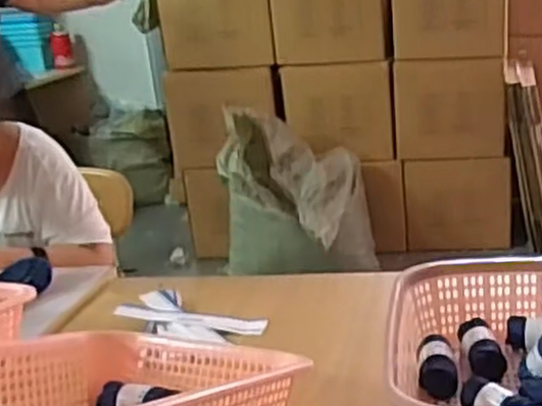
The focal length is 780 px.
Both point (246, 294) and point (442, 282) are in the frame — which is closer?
point (442, 282)

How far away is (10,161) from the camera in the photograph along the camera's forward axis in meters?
1.658

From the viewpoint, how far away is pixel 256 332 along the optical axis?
113.0cm

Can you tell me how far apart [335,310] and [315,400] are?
275 mm

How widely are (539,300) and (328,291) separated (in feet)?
1.300

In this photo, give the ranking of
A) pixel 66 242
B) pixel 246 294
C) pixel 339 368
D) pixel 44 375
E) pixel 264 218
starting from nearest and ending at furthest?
pixel 44 375 < pixel 339 368 < pixel 246 294 < pixel 66 242 < pixel 264 218

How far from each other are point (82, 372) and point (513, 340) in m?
0.518

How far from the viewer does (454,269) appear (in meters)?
1.007

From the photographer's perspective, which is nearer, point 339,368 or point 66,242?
point 339,368

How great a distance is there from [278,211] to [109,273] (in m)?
1.598

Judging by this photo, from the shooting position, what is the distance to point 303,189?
9.637 ft

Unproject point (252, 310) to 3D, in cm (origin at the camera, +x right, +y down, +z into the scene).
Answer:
(-2.6, 16.7, 121.3)

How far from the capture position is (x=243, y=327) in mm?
1133

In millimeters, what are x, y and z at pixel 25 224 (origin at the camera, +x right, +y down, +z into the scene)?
(-471, 47, 1624)

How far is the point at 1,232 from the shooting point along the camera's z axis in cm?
163.2

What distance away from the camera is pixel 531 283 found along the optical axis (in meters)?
0.978

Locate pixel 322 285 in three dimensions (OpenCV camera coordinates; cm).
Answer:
(8.7, 13.8, 129.9)

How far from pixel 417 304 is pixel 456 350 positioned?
3.35 inches

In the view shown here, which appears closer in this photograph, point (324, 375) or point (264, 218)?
point (324, 375)

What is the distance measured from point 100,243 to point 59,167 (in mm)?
165

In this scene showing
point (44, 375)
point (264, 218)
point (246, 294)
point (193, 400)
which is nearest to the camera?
point (193, 400)

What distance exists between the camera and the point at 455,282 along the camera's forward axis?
100.5cm

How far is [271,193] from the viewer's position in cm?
293.6
